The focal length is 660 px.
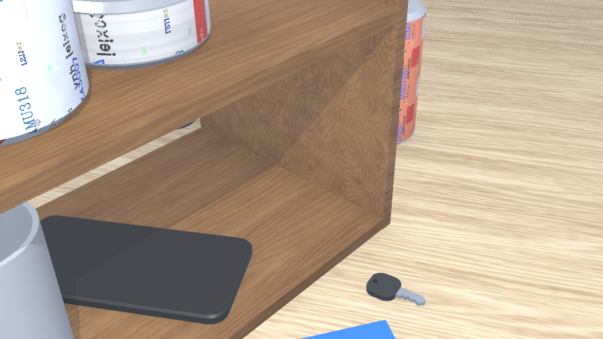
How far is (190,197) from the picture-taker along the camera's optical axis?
0.52 metres

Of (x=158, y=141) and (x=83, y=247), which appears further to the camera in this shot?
(x=158, y=141)

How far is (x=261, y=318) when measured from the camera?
418 mm

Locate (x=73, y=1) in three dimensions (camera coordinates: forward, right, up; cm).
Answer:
(31.8, -10.9, 8.0)

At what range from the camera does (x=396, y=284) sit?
1.452ft

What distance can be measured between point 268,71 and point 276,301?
0.525 ft

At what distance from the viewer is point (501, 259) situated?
0.47 meters

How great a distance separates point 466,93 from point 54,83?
1.610ft

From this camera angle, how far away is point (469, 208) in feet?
1.70

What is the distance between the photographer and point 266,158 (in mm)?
560

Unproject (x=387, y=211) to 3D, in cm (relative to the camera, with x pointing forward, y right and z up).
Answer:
(49.3, 6.4, -3.1)

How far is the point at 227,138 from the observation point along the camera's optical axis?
1.928 ft

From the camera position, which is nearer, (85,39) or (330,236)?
(85,39)

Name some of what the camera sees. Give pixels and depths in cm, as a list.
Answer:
- key (391, 289): 43.9 cm
- phone (146, 268): 43.8 cm

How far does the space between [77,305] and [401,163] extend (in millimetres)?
288

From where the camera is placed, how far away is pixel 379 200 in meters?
0.49

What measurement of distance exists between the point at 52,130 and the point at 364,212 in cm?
26.9

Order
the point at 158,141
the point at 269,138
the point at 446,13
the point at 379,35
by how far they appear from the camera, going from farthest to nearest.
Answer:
the point at 446,13, the point at 158,141, the point at 269,138, the point at 379,35
